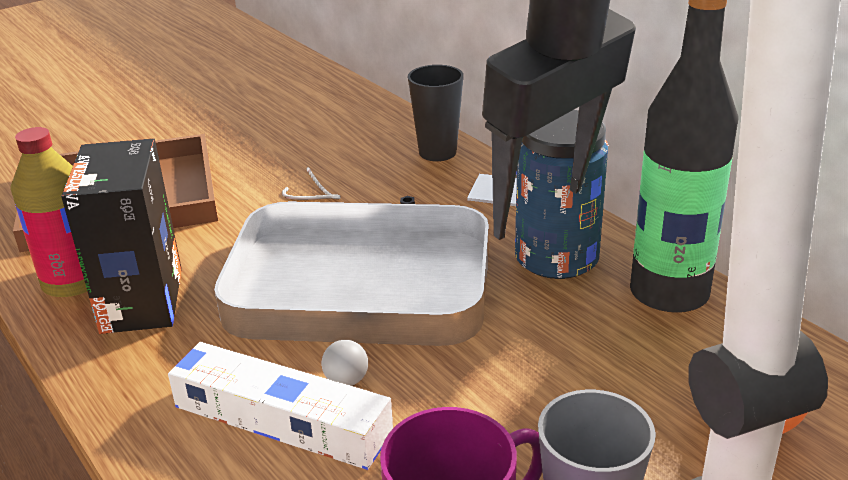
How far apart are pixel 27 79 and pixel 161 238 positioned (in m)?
0.676

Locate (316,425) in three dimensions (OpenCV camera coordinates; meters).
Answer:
(-0.083, 0.143, 0.741)

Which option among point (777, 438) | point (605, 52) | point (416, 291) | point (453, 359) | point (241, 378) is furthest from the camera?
point (416, 291)

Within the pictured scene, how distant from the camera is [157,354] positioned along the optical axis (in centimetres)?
87.0

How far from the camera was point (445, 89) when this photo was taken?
1.103 m

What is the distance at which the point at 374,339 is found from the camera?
2.856 ft

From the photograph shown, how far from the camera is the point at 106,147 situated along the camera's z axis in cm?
88.9

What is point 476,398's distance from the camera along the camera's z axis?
807 mm

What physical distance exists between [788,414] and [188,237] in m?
0.670

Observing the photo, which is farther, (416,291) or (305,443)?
(416,291)

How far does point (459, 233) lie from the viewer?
1.019 meters

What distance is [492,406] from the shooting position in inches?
31.44

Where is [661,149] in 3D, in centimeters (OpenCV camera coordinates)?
(20.3, -7.8, 82.0)

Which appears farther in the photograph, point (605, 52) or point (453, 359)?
point (453, 359)

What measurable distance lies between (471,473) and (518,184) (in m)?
0.328

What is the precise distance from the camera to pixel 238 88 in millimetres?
1367

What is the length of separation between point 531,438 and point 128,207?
40.7 centimetres
